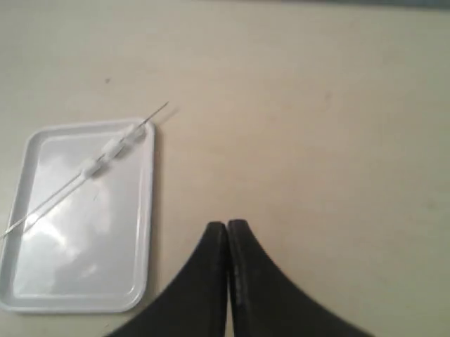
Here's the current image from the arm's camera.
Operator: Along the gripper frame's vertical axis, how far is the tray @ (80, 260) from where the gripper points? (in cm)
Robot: 20.0 centimeters down
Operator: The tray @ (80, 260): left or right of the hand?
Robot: Left
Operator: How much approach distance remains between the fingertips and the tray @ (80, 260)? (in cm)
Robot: 25.9 centimeters
